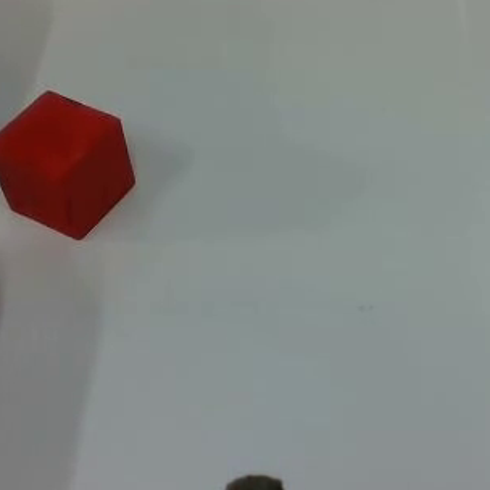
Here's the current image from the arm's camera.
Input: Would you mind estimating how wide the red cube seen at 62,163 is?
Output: 3.0 inches.
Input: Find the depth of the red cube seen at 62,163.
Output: 19.5 inches.
